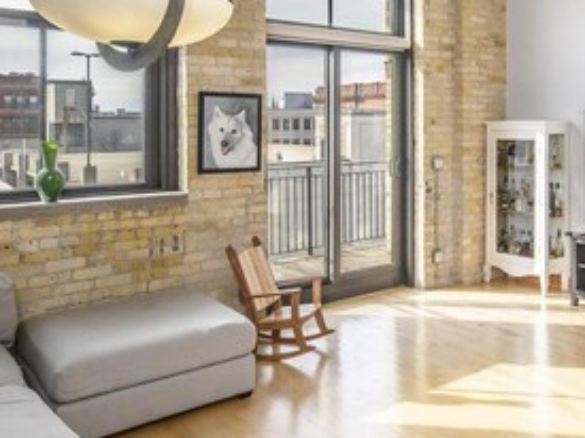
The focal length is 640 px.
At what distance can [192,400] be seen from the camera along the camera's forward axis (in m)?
3.60

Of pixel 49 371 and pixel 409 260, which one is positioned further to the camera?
pixel 409 260

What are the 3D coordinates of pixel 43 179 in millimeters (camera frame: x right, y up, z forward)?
(-1403, 260, 4101)

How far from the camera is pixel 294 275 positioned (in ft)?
18.1

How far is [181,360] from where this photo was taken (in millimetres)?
3532

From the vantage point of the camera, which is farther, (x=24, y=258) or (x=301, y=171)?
(x=301, y=171)

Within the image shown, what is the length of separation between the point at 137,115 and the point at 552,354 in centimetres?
318

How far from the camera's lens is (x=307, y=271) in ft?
18.3

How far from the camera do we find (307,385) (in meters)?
3.90

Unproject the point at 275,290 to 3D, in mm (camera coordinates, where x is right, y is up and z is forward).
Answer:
(-80, -459, 4507)

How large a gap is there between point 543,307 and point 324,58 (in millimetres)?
2746

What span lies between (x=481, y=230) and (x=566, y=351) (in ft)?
6.86

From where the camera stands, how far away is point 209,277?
471 centimetres

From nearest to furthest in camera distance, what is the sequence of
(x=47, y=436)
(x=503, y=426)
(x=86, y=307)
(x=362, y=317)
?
1. (x=47, y=436)
2. (x=503, y=426)
3. (x=86, y=307)
4. (x=362, y=317)

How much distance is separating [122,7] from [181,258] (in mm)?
2910

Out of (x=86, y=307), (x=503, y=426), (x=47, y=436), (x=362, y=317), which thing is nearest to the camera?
(x=47, y=436)

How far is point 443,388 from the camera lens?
12.2 ft

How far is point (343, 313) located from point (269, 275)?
887 millimetres

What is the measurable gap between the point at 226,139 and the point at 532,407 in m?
2.66

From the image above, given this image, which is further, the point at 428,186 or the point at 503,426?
the point at 428,186

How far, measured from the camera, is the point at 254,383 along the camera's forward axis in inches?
149

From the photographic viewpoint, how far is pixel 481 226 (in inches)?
237

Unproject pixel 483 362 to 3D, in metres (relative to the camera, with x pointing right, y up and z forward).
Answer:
(1.21, -0.90, 4.01)
